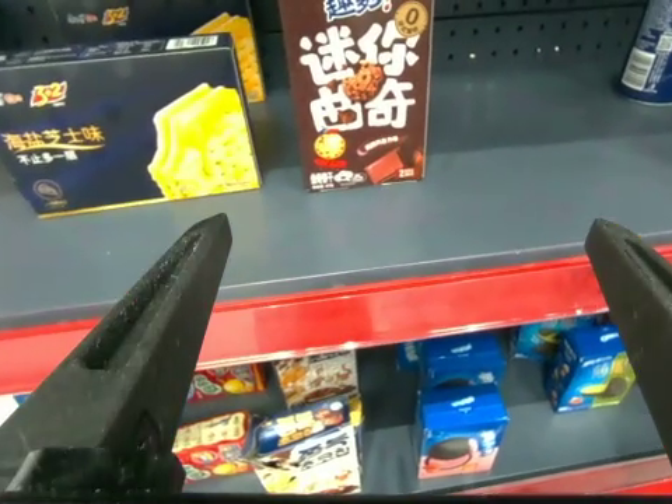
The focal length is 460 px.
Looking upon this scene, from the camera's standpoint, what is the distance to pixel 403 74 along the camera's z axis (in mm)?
284

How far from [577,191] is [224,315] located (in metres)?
0.264

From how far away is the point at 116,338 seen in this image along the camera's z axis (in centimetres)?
8.7

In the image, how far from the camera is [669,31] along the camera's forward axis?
375 mm

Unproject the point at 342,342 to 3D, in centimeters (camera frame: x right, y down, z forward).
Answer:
(0.5, 5.4, 27.8)

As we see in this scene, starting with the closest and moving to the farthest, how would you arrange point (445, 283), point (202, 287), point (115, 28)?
point (202, 287)
point (445, 283)
point (115, 28)

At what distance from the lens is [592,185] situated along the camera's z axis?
33.4cm

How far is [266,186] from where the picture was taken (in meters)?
0.350

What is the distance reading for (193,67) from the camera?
0.928 ft

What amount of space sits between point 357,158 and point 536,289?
14.7cm

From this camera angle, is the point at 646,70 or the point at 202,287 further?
the point at 646,70

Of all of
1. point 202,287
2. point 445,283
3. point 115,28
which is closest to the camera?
point 202,287

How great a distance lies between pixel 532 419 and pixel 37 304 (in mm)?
595

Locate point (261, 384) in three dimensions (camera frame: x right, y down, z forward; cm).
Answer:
(-10.1, 18.3, 64.8)

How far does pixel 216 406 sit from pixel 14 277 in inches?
15.57

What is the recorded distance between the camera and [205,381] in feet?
2.049

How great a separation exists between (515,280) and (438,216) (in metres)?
0.070

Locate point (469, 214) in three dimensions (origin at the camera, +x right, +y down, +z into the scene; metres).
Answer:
(0.094, -0.026, 0.314)

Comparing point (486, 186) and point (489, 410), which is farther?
point (489, 410)

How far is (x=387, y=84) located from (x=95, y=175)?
0.660ft

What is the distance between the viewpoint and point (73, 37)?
404 millimetres

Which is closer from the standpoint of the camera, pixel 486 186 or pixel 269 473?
pixel 486 186

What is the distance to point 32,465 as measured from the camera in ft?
0.212
